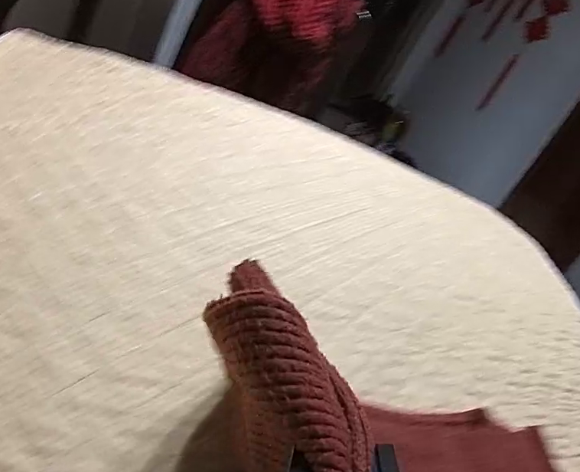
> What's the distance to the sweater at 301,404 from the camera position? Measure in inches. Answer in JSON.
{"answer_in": 4.9}
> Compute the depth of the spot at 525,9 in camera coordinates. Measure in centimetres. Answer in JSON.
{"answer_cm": 243.2}
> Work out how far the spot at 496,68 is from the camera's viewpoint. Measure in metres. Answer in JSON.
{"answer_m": 2.582}
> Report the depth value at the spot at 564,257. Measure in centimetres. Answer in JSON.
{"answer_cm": 284.7}
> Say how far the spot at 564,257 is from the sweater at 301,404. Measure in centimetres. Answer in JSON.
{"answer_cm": 330.0}
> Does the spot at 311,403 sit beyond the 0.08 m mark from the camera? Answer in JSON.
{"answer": true}
